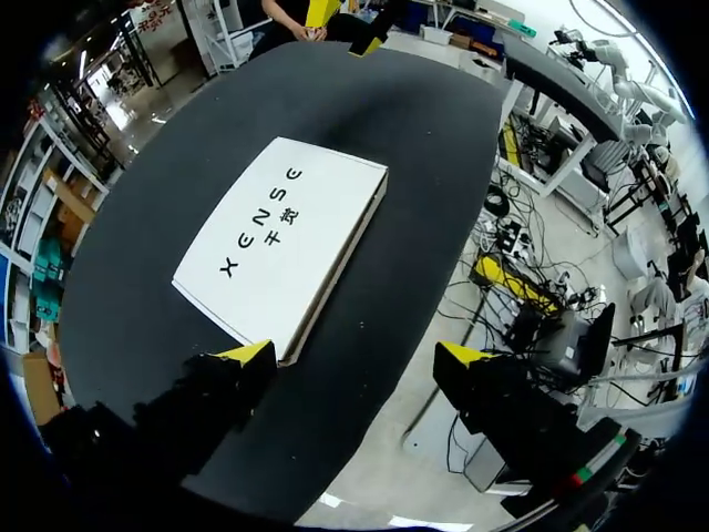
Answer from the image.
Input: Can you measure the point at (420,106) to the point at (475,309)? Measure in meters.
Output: about 0.852 m
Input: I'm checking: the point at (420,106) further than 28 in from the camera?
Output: nope
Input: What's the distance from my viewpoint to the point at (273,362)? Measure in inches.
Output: about 4.1 in
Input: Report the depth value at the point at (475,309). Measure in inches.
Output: about 35.4 in
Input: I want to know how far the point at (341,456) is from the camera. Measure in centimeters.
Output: about 15.7 cm
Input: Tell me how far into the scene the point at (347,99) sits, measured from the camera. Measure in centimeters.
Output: about 31.8 cm
